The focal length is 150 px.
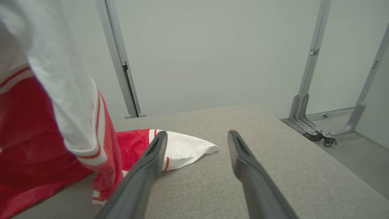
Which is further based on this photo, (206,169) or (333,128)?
(333,128)

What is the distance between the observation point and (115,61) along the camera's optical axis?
0.70 meters

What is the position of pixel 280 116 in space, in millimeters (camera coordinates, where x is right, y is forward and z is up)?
(587, 1011, 31)

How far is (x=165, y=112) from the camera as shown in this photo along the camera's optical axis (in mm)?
855

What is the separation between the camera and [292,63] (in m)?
0.86

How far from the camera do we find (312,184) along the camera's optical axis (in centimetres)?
23.0

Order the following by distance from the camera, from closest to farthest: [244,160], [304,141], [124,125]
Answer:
[244,160] < [304,141] < [124,125]

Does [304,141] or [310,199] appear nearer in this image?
[310,199]

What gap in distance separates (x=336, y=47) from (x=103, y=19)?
126.5 centimetres

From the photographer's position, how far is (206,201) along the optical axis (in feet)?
0.70

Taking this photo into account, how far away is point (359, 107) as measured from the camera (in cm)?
77.5

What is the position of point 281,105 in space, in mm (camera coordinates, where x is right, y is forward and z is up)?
(572, 978, 100)

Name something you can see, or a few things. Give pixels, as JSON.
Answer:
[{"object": "lifted cloth", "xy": [60, 101]}]

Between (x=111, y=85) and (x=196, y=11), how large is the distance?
534 mm

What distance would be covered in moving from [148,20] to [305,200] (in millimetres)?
796

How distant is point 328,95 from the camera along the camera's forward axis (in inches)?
40.02

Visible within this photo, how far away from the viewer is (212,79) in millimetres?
818

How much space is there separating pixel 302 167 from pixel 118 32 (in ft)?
2.65
